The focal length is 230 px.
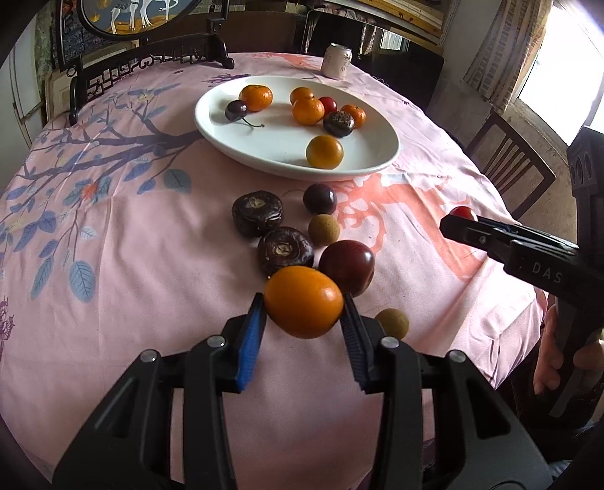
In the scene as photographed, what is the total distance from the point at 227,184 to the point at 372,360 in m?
0.186

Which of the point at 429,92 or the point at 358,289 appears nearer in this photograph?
the point at 358,289

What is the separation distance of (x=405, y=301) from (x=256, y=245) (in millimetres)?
126

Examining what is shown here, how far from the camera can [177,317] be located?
0.131 meters

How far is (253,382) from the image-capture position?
0.386 feet

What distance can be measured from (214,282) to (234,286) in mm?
14

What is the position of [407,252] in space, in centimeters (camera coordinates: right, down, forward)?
(9.8, 1.2, 20.0)

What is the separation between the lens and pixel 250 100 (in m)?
0.252

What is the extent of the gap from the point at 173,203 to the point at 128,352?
0.127 meters

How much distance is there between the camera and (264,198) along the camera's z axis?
177 mm

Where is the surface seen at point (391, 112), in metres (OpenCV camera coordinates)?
(0.180, -0.256, 0.391)

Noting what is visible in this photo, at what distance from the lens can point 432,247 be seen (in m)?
0.211

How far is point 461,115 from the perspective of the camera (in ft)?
3.693

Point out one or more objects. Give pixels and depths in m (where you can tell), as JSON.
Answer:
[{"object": "orange kumquat", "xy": [304, 302], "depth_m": 0.103}, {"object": "dark water chestnut", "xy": [339, 123]}, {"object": "mandarin", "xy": [256, 97], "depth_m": 0.251}, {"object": "tan longan", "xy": [393, 323], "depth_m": 0.139}, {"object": "lone orange fruit", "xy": [325, 152], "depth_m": 0.201}, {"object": "small purple plum", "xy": [320, 199], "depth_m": 0.181}]

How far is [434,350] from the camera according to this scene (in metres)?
0.141

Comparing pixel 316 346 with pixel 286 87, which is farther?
pixel 286 87

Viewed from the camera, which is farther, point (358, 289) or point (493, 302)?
point (493, 302)

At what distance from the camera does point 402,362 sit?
0.062 m
